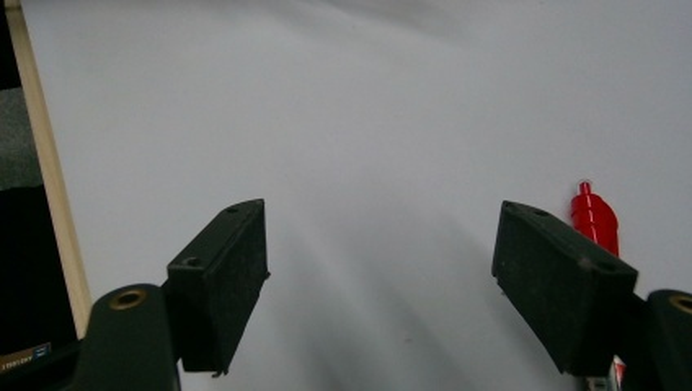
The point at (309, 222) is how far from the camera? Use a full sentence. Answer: The depth of the point at (309, 222) is 15.5 cm.
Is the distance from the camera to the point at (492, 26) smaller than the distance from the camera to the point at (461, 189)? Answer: no
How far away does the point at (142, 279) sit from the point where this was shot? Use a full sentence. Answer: The z-distance from the camera to the point at (142, 279) is 14.2 cm.
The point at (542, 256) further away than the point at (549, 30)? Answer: no
